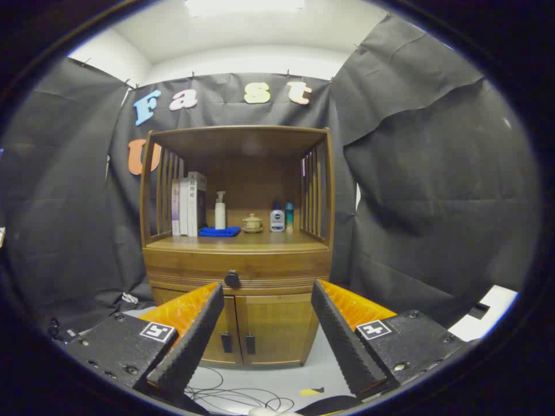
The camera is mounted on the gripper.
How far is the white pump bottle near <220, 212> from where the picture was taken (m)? Its depth is about 0.756 metres.
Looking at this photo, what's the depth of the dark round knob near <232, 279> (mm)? Approximately 424 millimetres.
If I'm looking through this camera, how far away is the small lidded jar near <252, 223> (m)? 0.740 metres or so.
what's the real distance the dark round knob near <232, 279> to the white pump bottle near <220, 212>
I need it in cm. 39.9 centimetres or so.
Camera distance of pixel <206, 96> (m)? The camera is 1.072 metres from pixel <206, 96>.
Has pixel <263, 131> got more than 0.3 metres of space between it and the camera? yes
